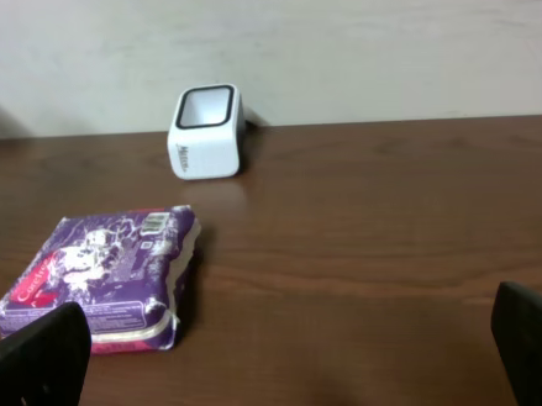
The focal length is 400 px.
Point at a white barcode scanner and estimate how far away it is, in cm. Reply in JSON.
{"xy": [206, 127], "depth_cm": 49.4}
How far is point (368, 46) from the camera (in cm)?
54.6
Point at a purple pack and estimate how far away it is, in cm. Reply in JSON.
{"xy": [111, 262], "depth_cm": 30.0}
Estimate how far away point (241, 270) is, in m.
0.36
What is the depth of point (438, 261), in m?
0.34
